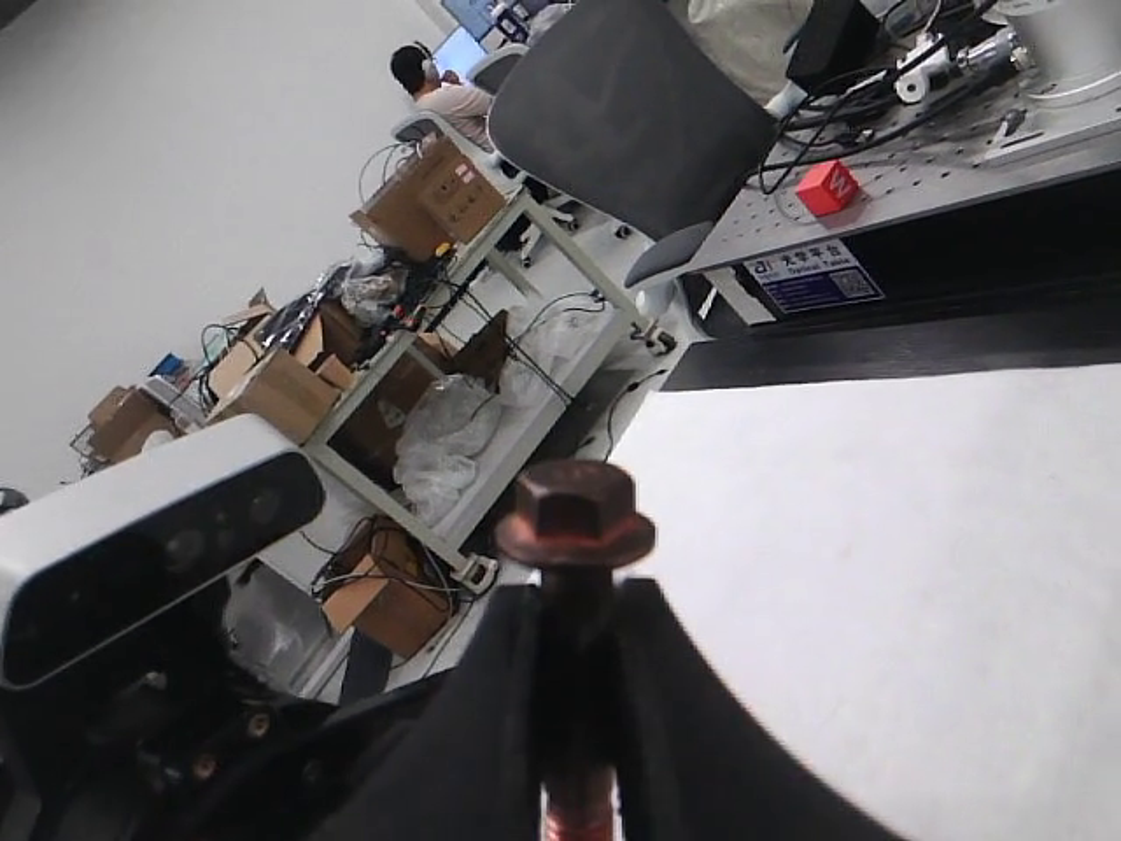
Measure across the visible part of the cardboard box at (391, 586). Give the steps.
True span ≈ 23.4 cm
Edge pixels: (352, 626), (417, 561)
Span in the image = √((417 − 352)² + (626 − 561)²) = 92 px
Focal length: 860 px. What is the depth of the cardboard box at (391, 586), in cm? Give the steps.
Distance = focal length × true span ÷ span in the image = 860 × 23.4 ÷ 92 = 218.7 cm
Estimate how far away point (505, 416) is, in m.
2.53
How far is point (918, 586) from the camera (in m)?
0.46
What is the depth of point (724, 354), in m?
0.79
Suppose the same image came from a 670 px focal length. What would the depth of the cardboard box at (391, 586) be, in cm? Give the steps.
Distance = focal length × true span ÷ span in the image = 670 × 23.4 ÷ 92 = 170.4 cm
